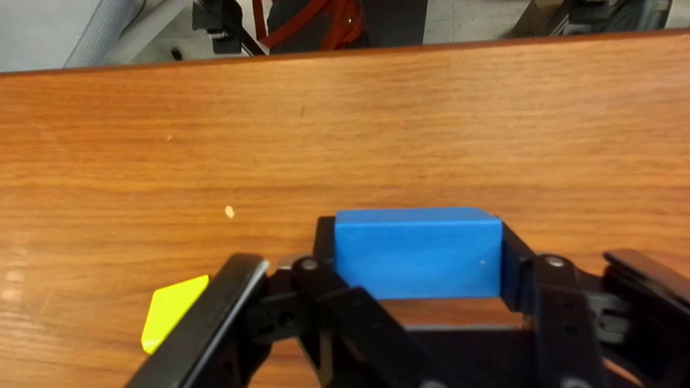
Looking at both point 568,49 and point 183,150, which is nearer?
point 568,49

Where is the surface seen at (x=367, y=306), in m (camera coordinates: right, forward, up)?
(0.005, 0.094, -0.026)

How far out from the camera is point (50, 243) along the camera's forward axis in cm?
21.3

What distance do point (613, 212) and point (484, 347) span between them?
4.70 inches

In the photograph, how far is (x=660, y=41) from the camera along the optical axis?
6.75 inches

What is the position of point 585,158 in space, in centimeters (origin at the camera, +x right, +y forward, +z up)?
(10.4, 17.3, 1.6)

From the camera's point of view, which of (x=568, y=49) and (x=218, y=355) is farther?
(x=568, y=49)

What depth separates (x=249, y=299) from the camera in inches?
4.10

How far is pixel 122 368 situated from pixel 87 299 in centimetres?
4.0

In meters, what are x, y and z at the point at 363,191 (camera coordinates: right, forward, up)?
(0.008, 0.187, 0.002)

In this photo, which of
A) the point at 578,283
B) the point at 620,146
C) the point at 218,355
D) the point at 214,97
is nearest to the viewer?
the point at 218,355

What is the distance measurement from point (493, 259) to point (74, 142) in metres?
0.218

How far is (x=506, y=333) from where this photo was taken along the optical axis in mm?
94

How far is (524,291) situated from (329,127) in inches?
4.40

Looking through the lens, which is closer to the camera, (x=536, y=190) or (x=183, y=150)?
(x=536, y=190)

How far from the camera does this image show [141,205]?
205 mm

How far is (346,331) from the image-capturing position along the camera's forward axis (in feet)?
0.282

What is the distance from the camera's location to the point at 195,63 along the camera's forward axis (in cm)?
20.8

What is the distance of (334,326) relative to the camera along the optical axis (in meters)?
0.093

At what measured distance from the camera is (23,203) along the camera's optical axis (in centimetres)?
21.7

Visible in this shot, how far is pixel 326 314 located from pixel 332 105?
0.121 meters

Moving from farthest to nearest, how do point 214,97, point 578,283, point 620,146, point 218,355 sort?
point 214,97 > point 620,146 > point 578,283 > point 218,355

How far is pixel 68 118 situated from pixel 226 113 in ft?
0.299
